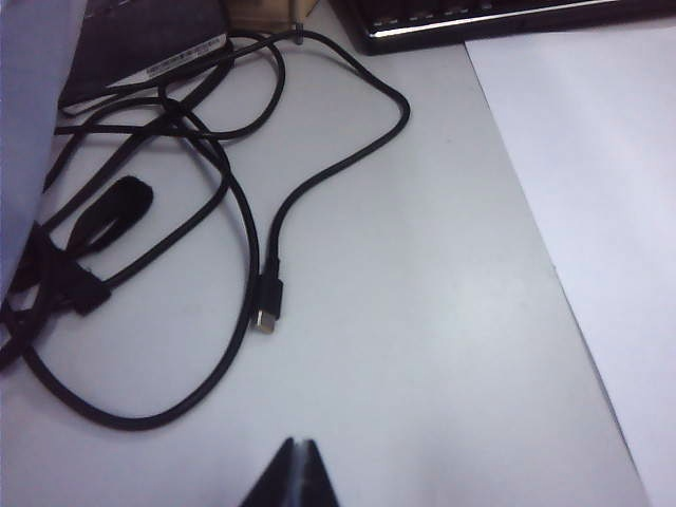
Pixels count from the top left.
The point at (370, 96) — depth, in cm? approximately 28.2 cm
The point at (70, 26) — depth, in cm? approximately 21.8 cm
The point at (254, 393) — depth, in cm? approximately 16.9 cm
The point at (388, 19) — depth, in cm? approximately 29.8 cm
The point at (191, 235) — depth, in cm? approximately 21.6 cm
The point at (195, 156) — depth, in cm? approximately 24.9 cm
